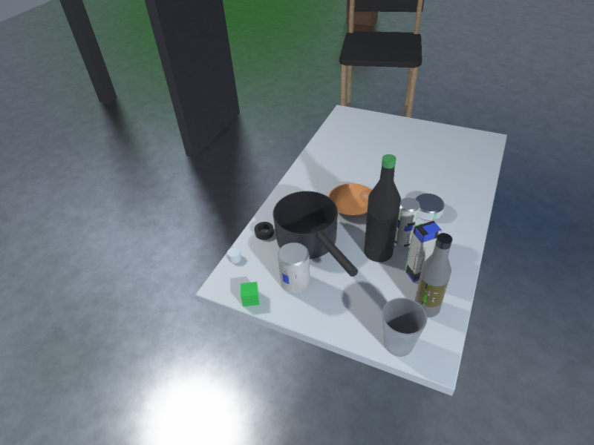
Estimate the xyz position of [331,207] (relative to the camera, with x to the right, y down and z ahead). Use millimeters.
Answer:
(94, -41, 1203)

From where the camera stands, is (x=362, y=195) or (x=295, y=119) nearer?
(x=362, y=195)

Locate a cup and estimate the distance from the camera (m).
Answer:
(402, 322), 0.974 m

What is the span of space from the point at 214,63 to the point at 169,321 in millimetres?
1511

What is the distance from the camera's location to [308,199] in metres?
1.237

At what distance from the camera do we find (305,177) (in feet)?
4.653

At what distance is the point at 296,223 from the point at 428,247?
39.1cm

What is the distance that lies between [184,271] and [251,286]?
99.2 cm

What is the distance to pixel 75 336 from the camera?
1.754m

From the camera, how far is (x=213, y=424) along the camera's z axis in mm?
1478

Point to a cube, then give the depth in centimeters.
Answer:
(249, 294), 104.5 centimeters

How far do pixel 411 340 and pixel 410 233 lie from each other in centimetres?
33.2

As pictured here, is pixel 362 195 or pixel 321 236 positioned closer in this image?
pixel 321 236

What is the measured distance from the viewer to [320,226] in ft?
4.095

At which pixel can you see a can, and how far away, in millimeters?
(406, 221), 1114 millimeters

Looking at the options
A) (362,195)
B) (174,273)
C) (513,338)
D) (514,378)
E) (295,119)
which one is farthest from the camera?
(295,119)

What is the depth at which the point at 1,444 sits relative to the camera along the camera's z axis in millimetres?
1465

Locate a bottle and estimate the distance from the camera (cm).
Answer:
(435, 277), 92.5 cm

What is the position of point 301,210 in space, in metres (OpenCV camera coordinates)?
(0.012, -0.035, 1.264)

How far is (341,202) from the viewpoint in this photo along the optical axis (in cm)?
131.6

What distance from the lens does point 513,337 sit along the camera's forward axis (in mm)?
1657
